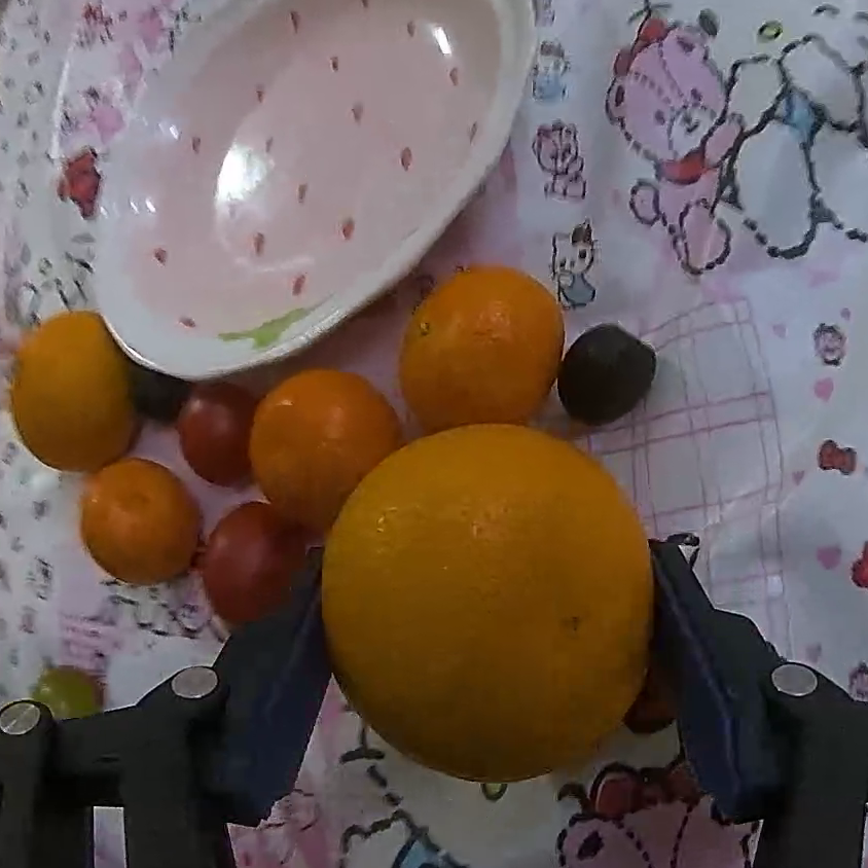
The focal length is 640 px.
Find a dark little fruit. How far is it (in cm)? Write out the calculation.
Location: (608, 370)
Opposite edges: (576, 419), (631, 334)
Apparent span = √((631 - 576)² + (419 - 334)²) = 101 px
True span ≈ 2.4 cm
Distance from the camera = focal length · true span / apparent span = 640 · 2.4 / 101 = 15.2 cm
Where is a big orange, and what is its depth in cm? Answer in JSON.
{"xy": [70, 380], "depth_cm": 19.0}
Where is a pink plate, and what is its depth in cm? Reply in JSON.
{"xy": [316, 129], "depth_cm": 22.7}
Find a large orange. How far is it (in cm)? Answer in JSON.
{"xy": [487, 566], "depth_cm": 9.0}
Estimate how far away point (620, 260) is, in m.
0.160
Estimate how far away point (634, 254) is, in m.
0.159
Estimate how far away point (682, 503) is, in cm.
14.1
